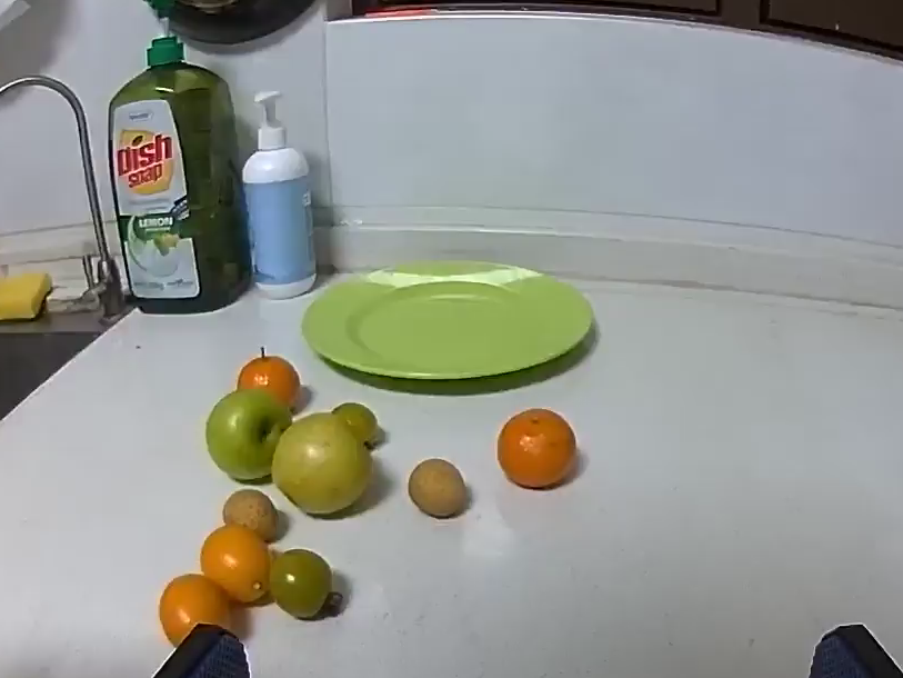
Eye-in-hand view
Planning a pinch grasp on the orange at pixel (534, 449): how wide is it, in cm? 4.1 cm
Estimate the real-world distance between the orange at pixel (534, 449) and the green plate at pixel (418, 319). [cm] 23.5 cm
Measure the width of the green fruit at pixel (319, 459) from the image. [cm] 4.9 cm
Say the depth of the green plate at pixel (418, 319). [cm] 54.4 cm
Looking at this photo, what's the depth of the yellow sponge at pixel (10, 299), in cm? 59.6 cm
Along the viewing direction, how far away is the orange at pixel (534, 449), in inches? 13.8 in
